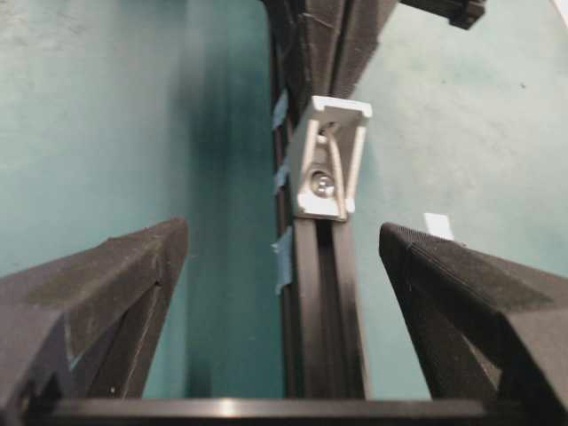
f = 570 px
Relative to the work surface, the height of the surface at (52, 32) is 0.000 meters.
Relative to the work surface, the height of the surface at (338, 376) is 0.034 meters.
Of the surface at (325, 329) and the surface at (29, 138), the surface at (29, 138) is lower.
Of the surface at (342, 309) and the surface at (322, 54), the surface at (322, 54) is higher.
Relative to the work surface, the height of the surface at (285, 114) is 0.033 meters.
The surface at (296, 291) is 0.033 meters above the work surface.
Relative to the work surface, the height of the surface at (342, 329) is 0.036 meters.
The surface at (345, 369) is 0.035 meters above the work surface.
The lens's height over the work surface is 0.179 meters.
